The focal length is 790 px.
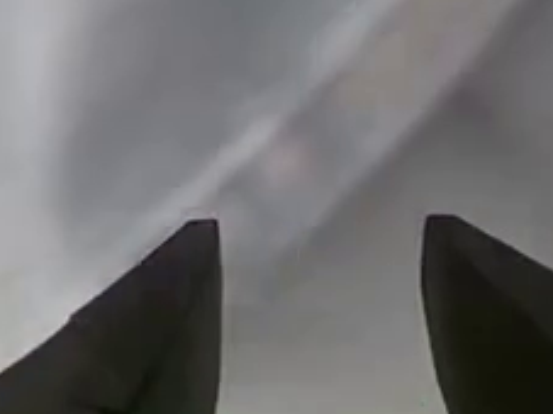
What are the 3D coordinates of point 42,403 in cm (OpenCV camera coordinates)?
(-1.7, 1.4, 6.0)

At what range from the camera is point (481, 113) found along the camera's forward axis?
0.549ft

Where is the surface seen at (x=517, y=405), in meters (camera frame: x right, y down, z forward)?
(0.024, 0.019, 0.081)

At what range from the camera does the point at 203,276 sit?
0.281 ft

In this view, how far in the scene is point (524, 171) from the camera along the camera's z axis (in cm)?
17.3

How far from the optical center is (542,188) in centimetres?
17.5

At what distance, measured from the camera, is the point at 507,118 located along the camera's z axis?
167 mm

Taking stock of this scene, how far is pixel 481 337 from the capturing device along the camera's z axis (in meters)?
0.089

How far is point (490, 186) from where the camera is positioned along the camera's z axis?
176 mm

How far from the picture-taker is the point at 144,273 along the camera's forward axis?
85 millimetres

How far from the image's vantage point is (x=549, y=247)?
182 millimetres
